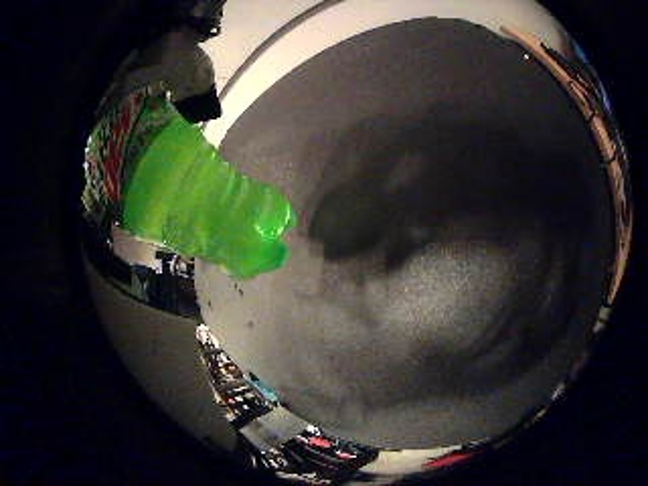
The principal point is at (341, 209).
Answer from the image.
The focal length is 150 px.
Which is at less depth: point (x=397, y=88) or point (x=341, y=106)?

point (x=397, y=88)

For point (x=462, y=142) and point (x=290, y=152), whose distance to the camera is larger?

point (x=290, y=152)

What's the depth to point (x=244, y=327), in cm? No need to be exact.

19

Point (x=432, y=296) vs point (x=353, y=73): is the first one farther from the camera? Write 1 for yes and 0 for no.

0

